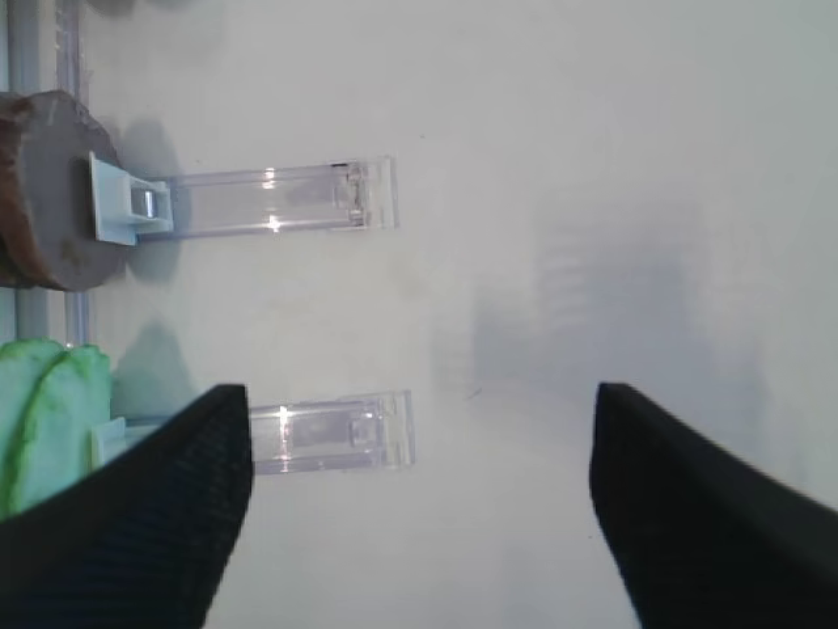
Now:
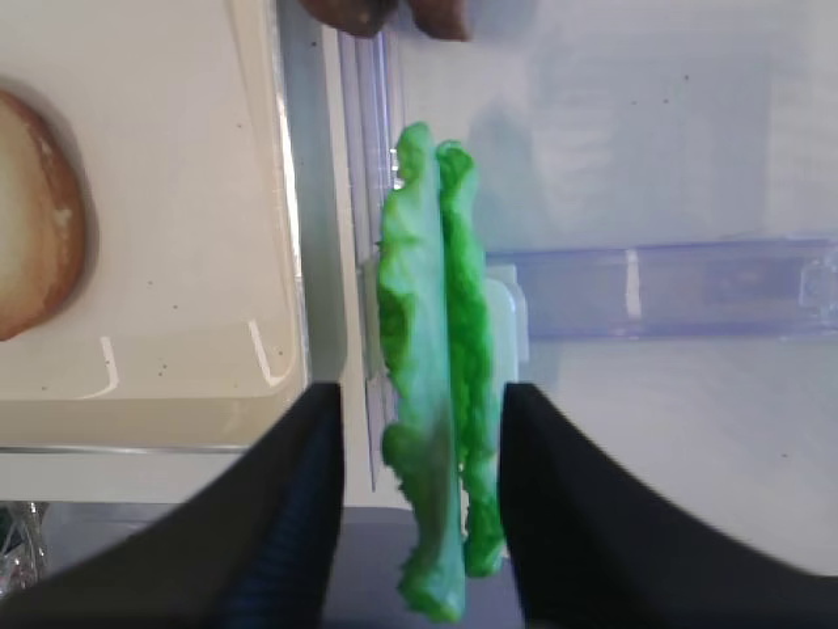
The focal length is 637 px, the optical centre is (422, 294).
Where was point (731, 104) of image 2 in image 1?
[298, 319]
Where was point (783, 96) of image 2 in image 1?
[327, 314]
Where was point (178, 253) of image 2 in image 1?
out of view
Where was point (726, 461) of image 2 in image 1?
[320, 564]
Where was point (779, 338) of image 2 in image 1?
[345, 470]
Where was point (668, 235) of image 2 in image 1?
[267, 401]
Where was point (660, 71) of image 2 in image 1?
[254, 299]
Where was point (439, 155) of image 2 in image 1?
[56, 355]
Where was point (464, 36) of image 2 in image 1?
[70, 291]
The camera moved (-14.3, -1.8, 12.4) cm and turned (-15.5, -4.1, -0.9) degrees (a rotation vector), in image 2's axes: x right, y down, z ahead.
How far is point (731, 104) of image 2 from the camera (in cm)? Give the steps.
In image 1: (298, 319)
Lens distortion: small
Without the rotation = (298, 319) rotated by (15.5, 4.1, 0.9) degrees = (343, 143)
Disparity in x = 343 − 731 = -388 px
Pixels from centre = 343 − 422 = -79 px
Depth = (focal length × move right − pixels from centre × move ahead) ÷ disparity = (637 × (-14.3) − (-79) × 12.4) ÷ (-388) = (-9109.1 − (-979.6)) ÷ (-388) = -8129.5 ÷ (-388) = 21.0 cm
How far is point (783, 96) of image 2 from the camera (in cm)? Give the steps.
In image 1: (327, 314)
Lens distortion: small
Without the rotation = (327, 314) rotated by (15.5, 4.1, 0.9) degrees = (372, 138)
Disparity in x = 372 − 783 = -411 px
Pixels from centre = 372 − 422 = -50 px
Depth = (focal length × move right − pixels from centre × move ahead) ÷ disparity = (637 × (-14.3) − (-50) × 12.4) ÷ (-411) = (-9109.1 − (-620)) ÷ (-411) = -8489.1 ÷ (-411) = 20.7 cm
